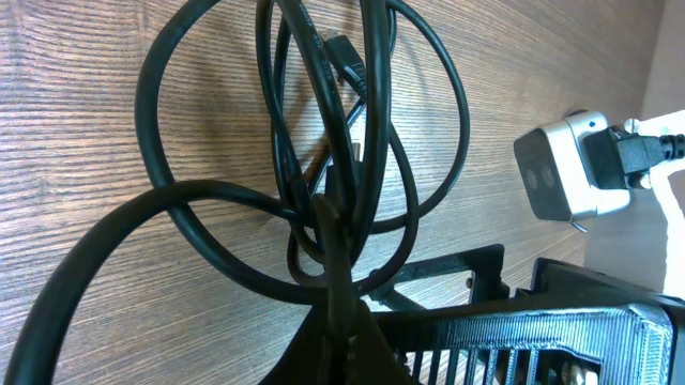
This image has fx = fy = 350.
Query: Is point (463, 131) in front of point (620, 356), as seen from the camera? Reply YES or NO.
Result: NO
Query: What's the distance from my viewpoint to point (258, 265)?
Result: ~187 mm
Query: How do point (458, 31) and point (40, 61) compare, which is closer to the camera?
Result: point (40, 61)
